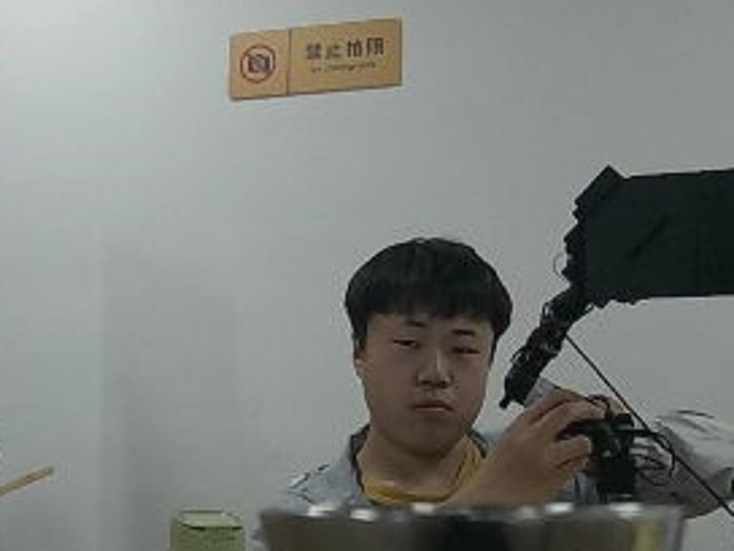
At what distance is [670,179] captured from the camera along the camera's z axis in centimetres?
121.0

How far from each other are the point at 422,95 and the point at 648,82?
473 millimetres

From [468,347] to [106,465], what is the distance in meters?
1.44

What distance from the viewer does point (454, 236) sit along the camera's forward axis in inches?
103.35

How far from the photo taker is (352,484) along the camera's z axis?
1647 mm

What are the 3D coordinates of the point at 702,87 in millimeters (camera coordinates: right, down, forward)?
(671, -374, 2525)

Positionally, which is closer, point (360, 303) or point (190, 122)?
point (360, 303)

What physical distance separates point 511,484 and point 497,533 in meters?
1.24

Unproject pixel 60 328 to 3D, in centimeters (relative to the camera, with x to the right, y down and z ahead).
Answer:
(-69.7, 12.1, 286.0)

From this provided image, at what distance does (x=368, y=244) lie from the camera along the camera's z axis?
2.68 meters

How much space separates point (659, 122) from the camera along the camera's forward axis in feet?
8.33

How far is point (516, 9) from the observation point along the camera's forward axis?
266.5 centimetres

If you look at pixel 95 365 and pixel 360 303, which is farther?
pixel 95 365

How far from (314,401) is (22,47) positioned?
3.712ft

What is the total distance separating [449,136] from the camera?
2.66 metres

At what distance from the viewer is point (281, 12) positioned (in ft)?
9.27

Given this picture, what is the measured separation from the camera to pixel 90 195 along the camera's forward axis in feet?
9.50

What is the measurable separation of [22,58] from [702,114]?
1577 mm

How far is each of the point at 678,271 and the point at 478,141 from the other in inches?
57.96

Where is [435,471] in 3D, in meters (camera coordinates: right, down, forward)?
(0.091, 0.258, 1.643)
